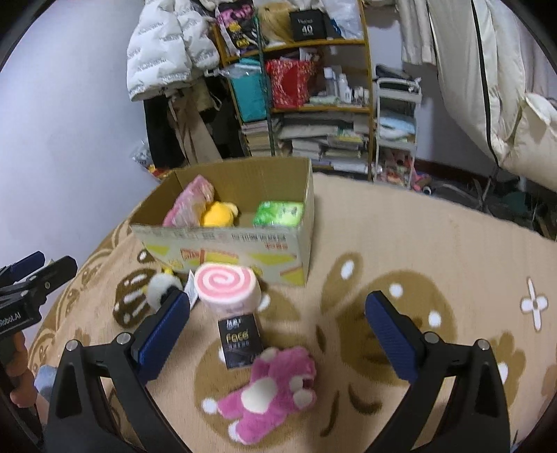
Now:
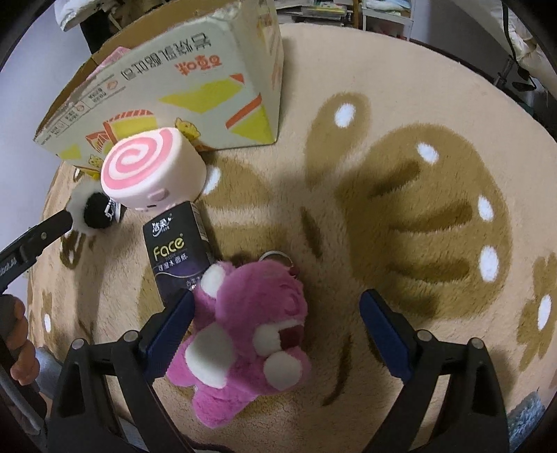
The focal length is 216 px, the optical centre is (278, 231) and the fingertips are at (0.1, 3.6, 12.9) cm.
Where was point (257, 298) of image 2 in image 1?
[294, 363]
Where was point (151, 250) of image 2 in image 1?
[224, 336]
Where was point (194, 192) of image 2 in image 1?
[254, 307]
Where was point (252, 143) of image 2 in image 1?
[291, 284]
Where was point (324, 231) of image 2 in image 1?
[327, 338]
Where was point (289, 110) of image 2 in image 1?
[315, 263]
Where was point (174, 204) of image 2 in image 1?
[242, 312]
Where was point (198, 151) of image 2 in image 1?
[259, 283]
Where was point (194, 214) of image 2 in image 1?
[255, 321]
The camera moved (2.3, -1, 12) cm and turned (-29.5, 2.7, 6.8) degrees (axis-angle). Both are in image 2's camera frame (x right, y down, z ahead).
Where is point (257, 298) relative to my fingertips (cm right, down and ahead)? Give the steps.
In image 1: (294, 363)
Lens distortion: too large to triangulate
Depth by eye ~ 9.2 cm
Right of the camera = (x - centre x) * depth / focal length = (257 - 278) * 9.2 / 216 = -0.9 cm
Down from the camera = (y - centre y) * depth / focal length = (298 - 231) * 9.2 / 216 = 2.9 cm
Offset = (right, down, depth) - fingertips = (-0.9, 2.9, 9.2) - (0.1, 3.6, 12.9) = (-1.0, -0.7, -3.7) cm
Would closing now pinch that exact spot? maybe
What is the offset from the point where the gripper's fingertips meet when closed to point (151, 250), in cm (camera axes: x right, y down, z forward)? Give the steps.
In image 1: (224, 336)
Lens distortion: too large to triangulate
Depth by eye ~ 13.5 cm
Right of the camera ~ -9.1 cm
Down from the camera ~ 1.4 cm
Offset = (right, down, depth) - fingertips = (-9.1, 1.4, 13.5) - (0.1, 3.6, 12.9) = (-9.2, -2.2, 0.6) cm
Would closing now pinch that exact spot? no
